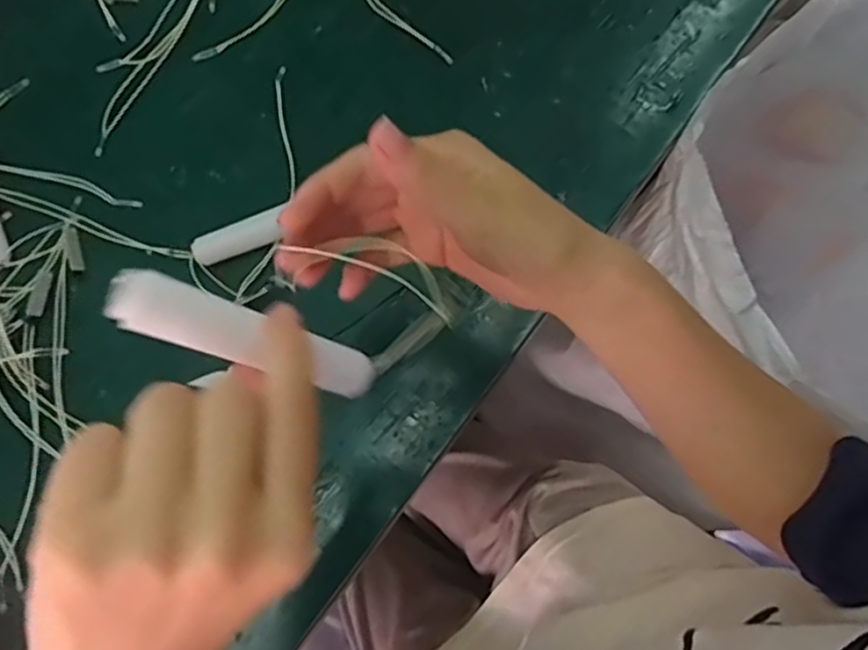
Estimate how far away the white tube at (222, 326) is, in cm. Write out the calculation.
Edge pixels: (108, 291), (375, 371)
Real span ≈ 9.5 cm
Span in the image = √((375 − 108)² + (371 − 291)²) = 279 px
Focal length ≈ 680 px
Depth = focal length × real span ÷ span in the image = 680 × 9.5 ÷ 279 = 23.2 cm
